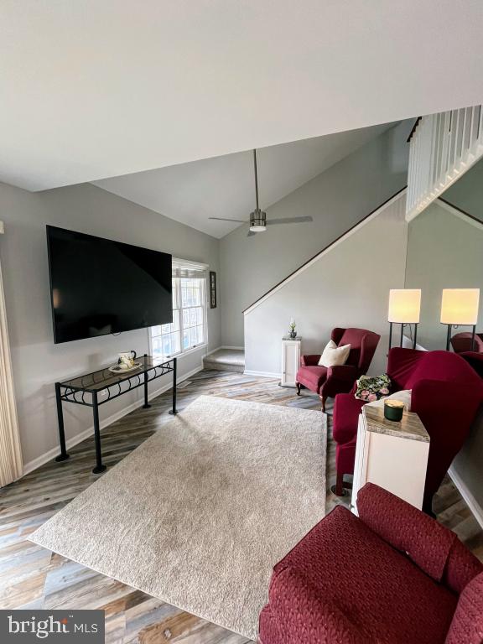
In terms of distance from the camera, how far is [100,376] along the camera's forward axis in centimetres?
270

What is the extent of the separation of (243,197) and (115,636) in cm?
510

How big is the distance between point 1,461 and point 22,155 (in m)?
2.20

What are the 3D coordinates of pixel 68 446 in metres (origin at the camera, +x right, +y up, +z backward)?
(-1.69, -1.21, -2.64)

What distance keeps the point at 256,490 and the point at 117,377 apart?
162cm

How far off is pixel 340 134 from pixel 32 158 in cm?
437

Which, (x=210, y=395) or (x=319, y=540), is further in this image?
(x=210, y=395)

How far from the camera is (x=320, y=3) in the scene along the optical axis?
2.70 ft

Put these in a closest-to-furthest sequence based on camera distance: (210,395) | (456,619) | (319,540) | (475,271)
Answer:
(456,619)
(319,540)
(475,271)
(210,395)

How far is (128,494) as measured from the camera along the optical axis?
6.63 ft

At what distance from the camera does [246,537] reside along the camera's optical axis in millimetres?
1665

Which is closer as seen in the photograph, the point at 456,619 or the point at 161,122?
the point at 456,619

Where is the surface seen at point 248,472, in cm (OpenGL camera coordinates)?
(6, -126, -228)

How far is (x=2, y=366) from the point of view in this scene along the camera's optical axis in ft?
6.71

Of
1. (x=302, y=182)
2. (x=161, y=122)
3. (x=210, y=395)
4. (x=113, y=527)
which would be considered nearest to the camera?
(x=161, y=122)

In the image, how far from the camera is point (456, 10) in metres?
0.83

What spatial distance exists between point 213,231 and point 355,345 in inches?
137

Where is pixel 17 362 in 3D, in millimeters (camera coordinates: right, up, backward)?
(-1816, -329, -2193)

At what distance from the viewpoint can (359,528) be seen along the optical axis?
1.12 metres

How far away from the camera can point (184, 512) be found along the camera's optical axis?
1.85m

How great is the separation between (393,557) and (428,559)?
12 centimetres

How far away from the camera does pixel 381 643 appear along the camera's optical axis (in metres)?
0.73

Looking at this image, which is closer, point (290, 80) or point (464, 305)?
point (290, 80)
